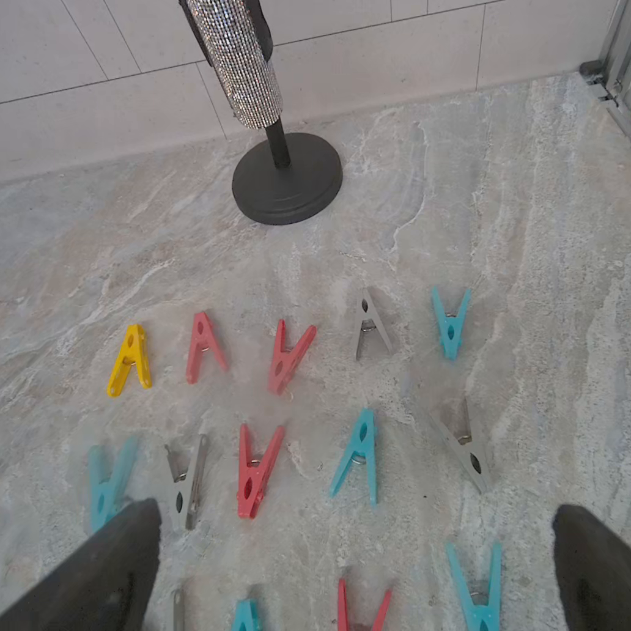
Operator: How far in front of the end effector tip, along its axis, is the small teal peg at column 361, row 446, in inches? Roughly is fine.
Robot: 5 inches along the approach axis.
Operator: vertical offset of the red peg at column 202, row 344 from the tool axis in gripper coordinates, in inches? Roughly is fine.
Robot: The TCP, moving up or down in the gripper's own frame to center on the red peg at column 202, row 344, needs to go 4 inches down.
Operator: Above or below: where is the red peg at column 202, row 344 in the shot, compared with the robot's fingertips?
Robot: In the shot, the red peg at column 202, row 344 is above the robot's fingertips.
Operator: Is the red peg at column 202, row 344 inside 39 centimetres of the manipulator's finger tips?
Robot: Yes
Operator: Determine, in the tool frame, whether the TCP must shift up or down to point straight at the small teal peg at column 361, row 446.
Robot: Move the gripper down.
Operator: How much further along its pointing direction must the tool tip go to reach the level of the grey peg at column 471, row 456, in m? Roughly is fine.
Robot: About 0.13 metres along the axis.
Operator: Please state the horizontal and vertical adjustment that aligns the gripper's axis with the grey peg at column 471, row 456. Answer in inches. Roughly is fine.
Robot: It's 3 inches to the right and 5 inches down.
